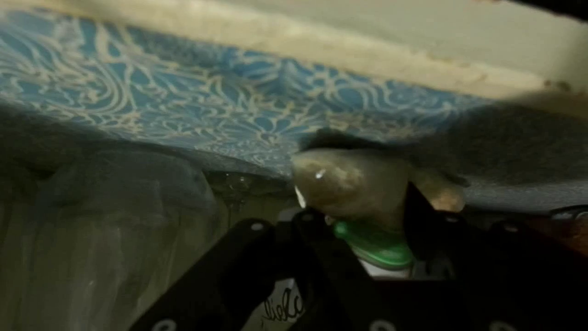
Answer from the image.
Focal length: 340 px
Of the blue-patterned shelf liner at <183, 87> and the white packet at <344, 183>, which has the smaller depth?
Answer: The blue-patterned shelf liner
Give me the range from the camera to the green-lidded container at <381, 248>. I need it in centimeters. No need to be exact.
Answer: About 14 centimeters
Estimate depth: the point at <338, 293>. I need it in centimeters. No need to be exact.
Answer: About 8 centimeters
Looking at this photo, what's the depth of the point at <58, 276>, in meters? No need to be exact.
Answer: About 0.16 meters
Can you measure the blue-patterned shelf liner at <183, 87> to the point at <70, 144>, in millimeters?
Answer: About 115 millimeters
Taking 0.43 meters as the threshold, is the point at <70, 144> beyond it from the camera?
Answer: Nope
